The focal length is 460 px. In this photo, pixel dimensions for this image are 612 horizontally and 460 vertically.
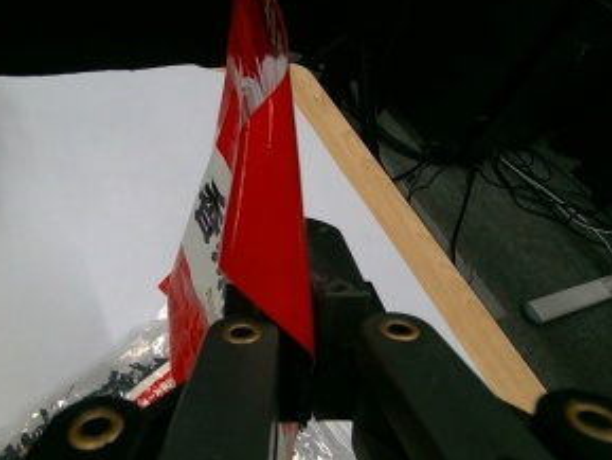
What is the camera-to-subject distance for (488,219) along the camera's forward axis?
170.4cm

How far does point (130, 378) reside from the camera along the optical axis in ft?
1.00

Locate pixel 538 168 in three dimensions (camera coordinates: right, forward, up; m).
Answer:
(0.950, 2.004, 0.254)

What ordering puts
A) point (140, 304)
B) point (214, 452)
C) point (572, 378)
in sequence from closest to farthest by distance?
point (214, 452)
point (140, 304)
point (572, 378)

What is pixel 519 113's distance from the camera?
1.67 metres

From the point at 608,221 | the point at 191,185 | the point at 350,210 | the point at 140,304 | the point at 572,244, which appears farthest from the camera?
the point at 608,221

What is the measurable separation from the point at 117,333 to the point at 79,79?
0.31 m

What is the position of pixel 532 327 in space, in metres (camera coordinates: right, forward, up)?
(0.673, 1.464, -0.292)

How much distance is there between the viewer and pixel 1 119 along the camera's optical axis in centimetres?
42.0

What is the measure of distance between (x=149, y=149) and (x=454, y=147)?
4.726 feet

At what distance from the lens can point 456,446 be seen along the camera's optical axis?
51 millimetres

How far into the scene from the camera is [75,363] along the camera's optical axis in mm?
317

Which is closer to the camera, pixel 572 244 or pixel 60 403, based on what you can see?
pixel 60 403

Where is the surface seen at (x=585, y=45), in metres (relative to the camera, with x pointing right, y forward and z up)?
(0.805, 1.423, 0.536)

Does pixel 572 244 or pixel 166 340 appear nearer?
pixel 166 340

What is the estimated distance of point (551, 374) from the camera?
4.544 ft

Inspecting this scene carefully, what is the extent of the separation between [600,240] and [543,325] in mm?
576

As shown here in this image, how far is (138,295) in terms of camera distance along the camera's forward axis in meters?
0.36

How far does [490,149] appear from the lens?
5.994 ft

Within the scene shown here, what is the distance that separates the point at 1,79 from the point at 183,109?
0.19 metres

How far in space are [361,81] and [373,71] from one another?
0.215 feet

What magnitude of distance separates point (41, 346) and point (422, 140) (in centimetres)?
165.8

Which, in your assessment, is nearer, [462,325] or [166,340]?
[166,340]
